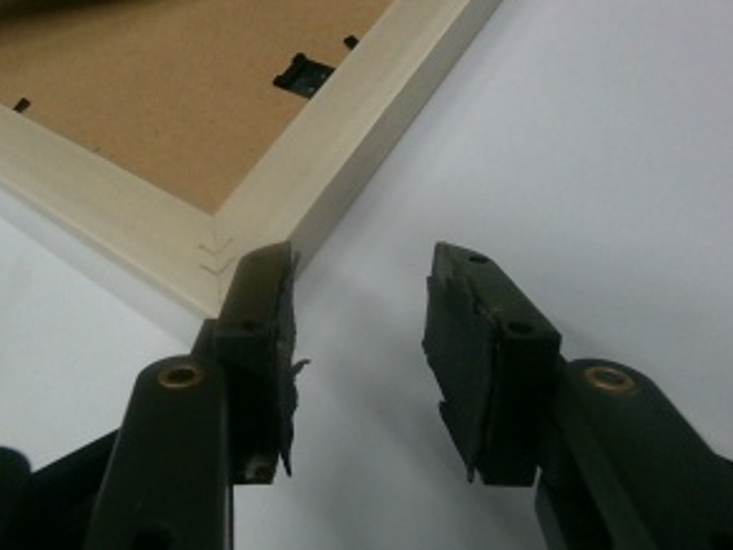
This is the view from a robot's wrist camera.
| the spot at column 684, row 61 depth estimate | 17.7 cm |
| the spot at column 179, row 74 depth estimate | 18.2 cm |
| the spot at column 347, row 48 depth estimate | 17.8 cm |
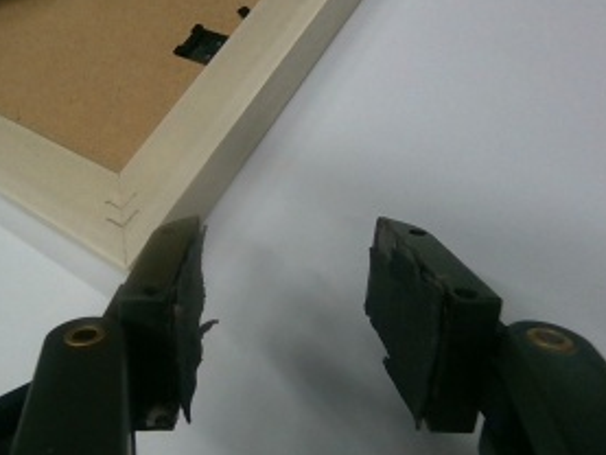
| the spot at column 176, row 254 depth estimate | 8.3 cm |
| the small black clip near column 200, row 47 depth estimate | 17.3 cm |
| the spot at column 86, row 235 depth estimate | 11.8 cm |
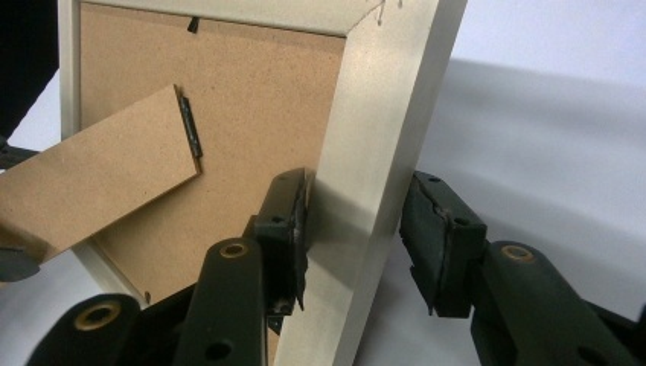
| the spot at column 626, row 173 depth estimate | 13.6 cm |
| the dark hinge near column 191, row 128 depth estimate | 16.8 cm |
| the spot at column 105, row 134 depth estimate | 17.2 cm |
